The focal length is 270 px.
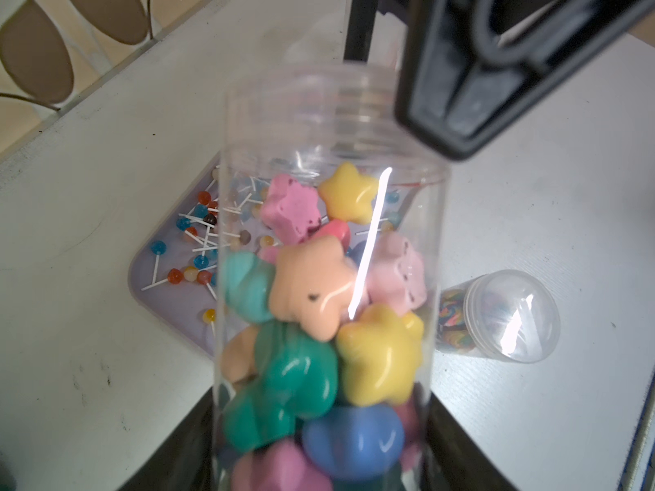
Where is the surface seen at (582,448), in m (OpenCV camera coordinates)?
(0.241, 0.180, 0.268)

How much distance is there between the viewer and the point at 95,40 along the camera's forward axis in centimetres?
35.1

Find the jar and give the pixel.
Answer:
(331, 127)

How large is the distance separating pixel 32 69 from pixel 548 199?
2.107 ft

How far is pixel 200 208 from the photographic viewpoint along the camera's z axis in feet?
0.99

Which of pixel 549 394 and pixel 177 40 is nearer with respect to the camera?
pixel 549 394

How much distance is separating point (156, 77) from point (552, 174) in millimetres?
532

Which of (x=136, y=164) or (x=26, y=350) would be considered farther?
(x=136, y=164)

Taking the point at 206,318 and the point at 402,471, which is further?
the point at 206,318

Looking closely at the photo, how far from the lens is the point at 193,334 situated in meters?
0.27

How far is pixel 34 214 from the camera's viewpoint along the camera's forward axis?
29.8cm

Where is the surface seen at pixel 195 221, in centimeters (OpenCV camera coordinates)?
(-14.8, -2.5, 30.2)

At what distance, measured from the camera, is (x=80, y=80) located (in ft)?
1.18

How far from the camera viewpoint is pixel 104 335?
10.52 inches

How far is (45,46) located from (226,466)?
1.589ft

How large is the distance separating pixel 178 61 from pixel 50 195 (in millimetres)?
226

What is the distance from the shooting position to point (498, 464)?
0.26 m

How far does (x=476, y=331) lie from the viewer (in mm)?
182
